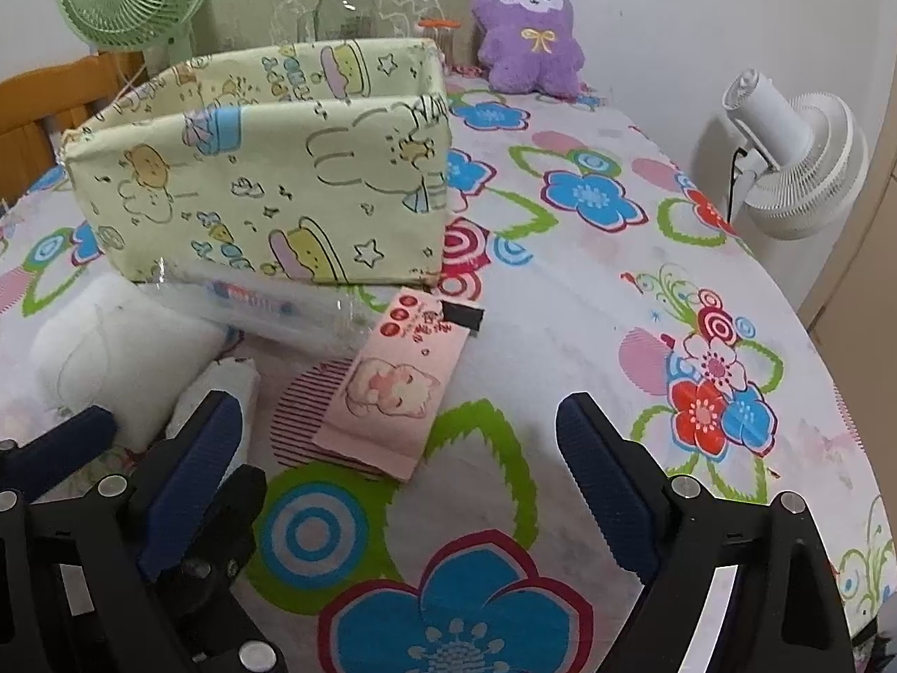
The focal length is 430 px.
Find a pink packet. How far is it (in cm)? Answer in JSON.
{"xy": [402, 381], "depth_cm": 16.3}
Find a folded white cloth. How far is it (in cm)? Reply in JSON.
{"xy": [125, 353], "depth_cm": 15.4}
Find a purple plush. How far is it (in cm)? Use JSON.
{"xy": [527, 27], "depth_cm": 43.8}
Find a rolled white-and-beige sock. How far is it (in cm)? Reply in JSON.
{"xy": [238, 378], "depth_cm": 15.6}
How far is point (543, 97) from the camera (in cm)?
46.7
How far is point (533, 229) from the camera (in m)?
0.253
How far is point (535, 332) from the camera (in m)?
0.191
